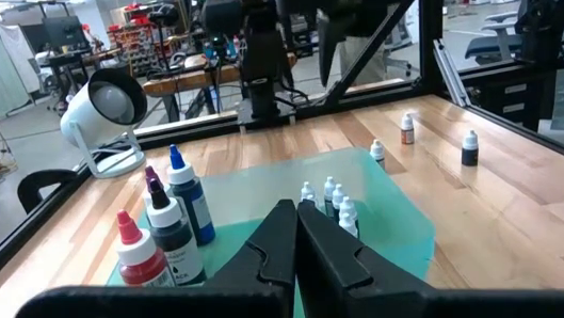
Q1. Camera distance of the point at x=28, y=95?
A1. It's roughly 408.0 cm from the lens.

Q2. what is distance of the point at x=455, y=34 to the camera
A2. Approximately 341.3 cm.

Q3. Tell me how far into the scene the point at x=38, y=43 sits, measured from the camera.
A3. I'd estimate 393.3 cm.

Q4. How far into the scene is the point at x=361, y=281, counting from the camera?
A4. 6.0 cm, roughly.

